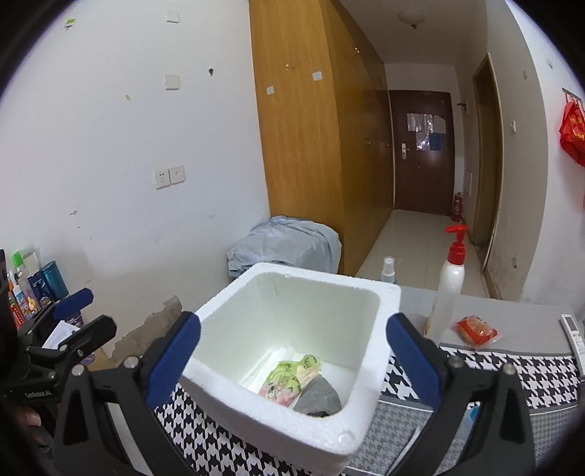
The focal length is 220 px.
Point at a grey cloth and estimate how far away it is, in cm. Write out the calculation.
Location: (283, 240)
Edge pixels: (233, 247), (340, 243)
Size in pixels = √((340 − 233)² + (247 − 243)²) = 107 px
True size ≈ 67.9 cm
Distance from the camera = focal length × true size ÷ size in pixels = 220 × 67.9 ÷ 107 = 139.6 cm
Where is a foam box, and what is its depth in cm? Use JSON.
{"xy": [277, 313], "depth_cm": 28.6}
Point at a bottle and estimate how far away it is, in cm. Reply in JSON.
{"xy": [452, 271], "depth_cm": 25.1}
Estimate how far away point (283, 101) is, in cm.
126.2
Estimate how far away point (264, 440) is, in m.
0.130
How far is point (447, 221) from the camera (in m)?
2.842
